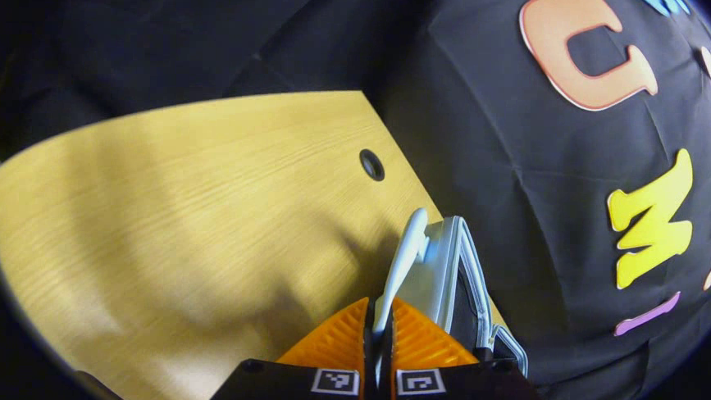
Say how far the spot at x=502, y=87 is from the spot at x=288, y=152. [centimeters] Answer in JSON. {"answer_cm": 37.9}
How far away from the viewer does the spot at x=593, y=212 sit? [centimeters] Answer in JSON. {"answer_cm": 36.8}
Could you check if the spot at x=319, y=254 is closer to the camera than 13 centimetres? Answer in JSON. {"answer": false}
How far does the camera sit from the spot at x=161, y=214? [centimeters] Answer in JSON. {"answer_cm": 13.0}
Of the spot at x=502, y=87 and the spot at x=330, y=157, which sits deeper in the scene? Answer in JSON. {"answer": "spot at x=502, y=87"}
